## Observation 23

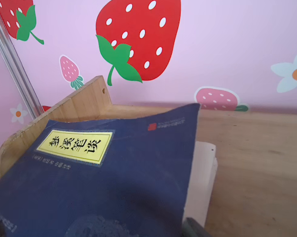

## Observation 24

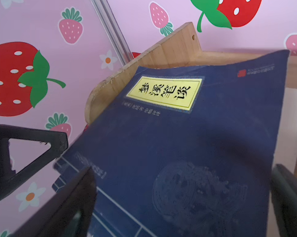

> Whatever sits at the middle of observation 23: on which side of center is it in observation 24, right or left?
Right.
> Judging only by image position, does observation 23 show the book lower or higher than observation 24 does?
Lower.
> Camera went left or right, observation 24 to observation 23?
Right.
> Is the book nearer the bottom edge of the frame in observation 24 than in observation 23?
No.
